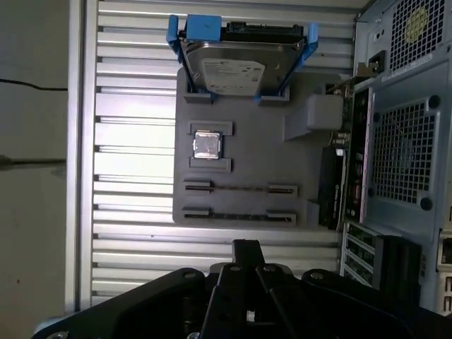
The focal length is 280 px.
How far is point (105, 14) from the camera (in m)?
0.36
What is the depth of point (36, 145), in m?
1.17
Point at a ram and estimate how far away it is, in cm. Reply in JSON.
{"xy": [240, 215], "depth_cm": 36.7}
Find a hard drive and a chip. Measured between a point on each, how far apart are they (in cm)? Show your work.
Hard drive: pixel (240, 67), depth ≈ 25.9 cm
Chip: pixel (206, 145), depth ≈ 35.4 cm
Offset across the image ≈ 7.4 cm
Depth offset = 35.4 − 25.9 = 9.5 cm
Total distance = √(offset across the image² + depth offset²) = √(7.4² + 9.5²) = 12.0 cm
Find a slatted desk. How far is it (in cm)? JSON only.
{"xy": [128, 106], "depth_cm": 37.0}
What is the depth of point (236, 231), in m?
0.38
